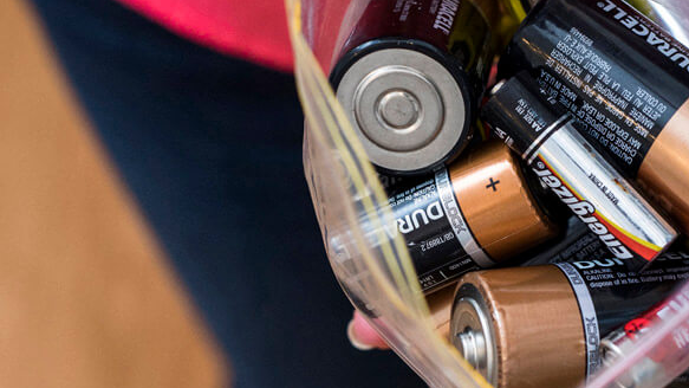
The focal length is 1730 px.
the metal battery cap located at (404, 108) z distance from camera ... 0.377 meters
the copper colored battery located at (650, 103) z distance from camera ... 0.372 meters
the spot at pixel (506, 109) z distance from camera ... 0.387 meters
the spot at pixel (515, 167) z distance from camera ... 0.379 meters
